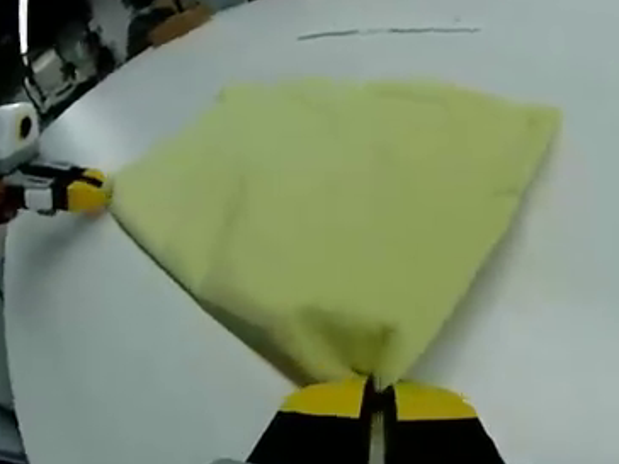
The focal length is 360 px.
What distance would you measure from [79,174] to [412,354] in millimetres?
370

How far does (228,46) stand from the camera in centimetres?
67.8

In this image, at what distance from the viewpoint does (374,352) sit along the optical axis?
0.121m

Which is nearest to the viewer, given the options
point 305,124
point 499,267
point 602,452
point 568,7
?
point 602,452

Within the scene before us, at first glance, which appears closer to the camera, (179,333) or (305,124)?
(179,333)

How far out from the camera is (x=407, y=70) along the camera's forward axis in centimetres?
30.2

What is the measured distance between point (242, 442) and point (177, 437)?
0.119ft

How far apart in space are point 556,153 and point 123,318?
28.6 centimetres

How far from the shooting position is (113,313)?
0.218m

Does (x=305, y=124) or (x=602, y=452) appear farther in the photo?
(x=305, y=124)

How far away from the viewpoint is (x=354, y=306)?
5.40 inches

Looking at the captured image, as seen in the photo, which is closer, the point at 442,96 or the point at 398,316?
the point at 398,316

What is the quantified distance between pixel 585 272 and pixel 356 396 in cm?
11.0

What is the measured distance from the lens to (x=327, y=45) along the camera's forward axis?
43.6 cm

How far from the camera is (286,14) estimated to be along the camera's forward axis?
2.382ft

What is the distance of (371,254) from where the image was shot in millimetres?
154

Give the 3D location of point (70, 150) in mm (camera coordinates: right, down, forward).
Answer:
(-526, -162, 643)

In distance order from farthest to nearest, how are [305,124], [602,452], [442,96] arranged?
[305,124]
[442,96]
[602,452]

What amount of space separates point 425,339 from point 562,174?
12.2 centimetres

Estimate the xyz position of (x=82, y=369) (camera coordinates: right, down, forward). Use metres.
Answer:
(-0.154, 0.091, 0.193)

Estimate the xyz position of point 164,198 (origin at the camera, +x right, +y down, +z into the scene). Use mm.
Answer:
(-120, -26, 278)

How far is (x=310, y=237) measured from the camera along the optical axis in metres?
0.177

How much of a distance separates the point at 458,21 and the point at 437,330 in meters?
0.402
